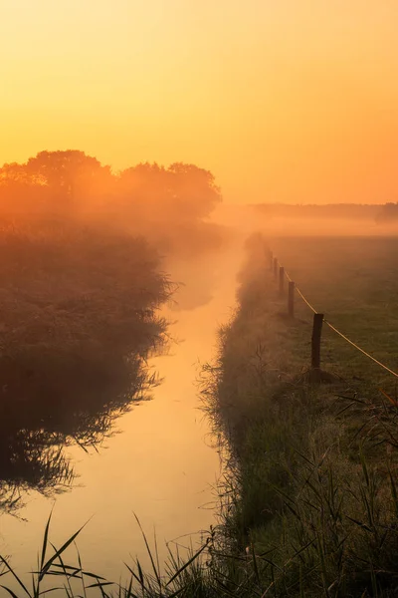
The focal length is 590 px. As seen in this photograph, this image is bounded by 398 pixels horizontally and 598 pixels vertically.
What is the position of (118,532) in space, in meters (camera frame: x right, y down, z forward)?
(-1.18, 3.44, 8.73)

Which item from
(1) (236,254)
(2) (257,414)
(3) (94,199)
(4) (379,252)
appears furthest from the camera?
(3) (94,199)

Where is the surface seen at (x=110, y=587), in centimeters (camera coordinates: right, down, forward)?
(-109, 356, 730)

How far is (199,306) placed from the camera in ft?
102

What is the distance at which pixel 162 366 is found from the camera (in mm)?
19016

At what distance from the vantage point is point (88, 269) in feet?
94.4

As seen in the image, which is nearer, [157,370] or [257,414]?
[257,414]

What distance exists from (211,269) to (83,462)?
119 feet

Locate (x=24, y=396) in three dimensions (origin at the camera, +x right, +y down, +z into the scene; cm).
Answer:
(-474, 263, 1605)

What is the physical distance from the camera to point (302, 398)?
1152 cm

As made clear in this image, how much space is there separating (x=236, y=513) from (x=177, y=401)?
7.03 meters

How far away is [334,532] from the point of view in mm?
4289

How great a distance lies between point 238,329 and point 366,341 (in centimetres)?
510

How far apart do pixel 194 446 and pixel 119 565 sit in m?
4.40

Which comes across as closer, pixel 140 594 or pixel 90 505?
pixel 140 594

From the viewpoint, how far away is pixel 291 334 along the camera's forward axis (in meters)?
18.3

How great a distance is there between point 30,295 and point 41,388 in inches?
277

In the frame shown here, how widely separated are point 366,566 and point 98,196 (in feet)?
240

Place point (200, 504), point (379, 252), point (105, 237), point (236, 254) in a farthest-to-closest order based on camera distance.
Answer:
1. point (236, 254)
2. point (379, 252)
3. point (105, 237)
4. point (200, 504)

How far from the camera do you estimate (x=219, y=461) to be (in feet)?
36.5

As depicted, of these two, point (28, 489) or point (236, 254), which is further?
point (236, 254)

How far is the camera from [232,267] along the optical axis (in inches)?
1901

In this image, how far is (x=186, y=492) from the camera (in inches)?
392
